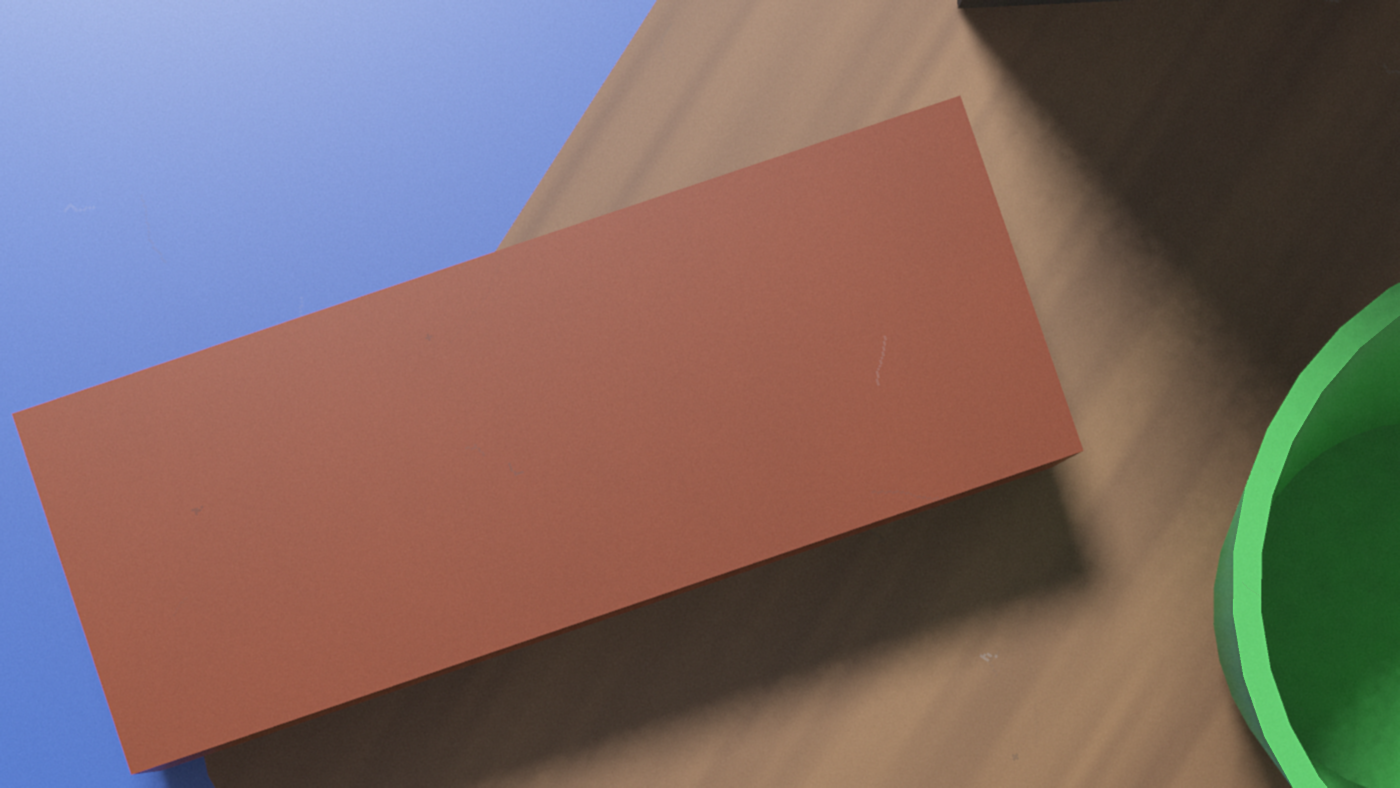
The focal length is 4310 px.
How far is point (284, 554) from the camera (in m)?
0.519
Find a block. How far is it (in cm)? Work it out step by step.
Pixel: (546, 436)
Edges: (72, 596), (1021, 274)
Apparent span = sqrt((1021 - 72)^2 + (596 - 274)^2) = 1002 px
Real span: about 12.1 cm
Distance = focal length * real span / apparent span = 4310 * 12.1 / 1002 = 52.0 cm
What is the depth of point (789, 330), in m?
0.522
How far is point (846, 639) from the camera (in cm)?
55.6
